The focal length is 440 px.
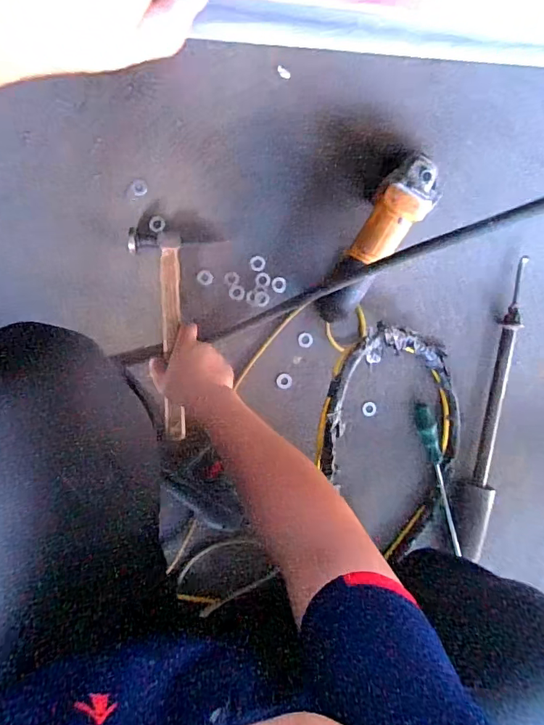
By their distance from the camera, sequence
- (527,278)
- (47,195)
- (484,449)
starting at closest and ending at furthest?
1. (47,195)
2. (484,449)
3. (527,278)

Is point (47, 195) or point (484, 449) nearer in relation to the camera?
point (47, 195)

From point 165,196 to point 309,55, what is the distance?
30.1 cm

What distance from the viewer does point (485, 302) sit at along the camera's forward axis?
2.351ft

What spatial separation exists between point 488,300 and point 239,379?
0.429 meters

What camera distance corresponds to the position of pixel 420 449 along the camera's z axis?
72.0 centimetres

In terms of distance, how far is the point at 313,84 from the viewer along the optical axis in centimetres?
65.8

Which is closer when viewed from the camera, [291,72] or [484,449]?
[291,72]

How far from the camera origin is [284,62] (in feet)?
2.127

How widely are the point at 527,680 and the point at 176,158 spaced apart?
2.440ft

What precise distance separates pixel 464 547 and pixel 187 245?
65.1cm

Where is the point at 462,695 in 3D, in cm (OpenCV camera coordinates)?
(17.8, 31.2, 40.7)

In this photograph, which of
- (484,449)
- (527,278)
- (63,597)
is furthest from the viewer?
(527,278)

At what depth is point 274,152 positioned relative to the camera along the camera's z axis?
671mm

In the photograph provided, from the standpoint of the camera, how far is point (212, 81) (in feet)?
2.125

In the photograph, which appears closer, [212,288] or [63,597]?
[63,597]

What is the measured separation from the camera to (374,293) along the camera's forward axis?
27.87 inches

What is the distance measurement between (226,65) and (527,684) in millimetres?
822

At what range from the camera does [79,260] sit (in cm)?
64.7

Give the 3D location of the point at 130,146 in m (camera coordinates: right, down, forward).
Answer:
(-0.208, -0.318, 0.639)

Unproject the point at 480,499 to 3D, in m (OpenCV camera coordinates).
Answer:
(0.342, 0.225, 0.713)

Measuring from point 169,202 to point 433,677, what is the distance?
669 millimetres

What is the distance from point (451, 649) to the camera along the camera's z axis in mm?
422
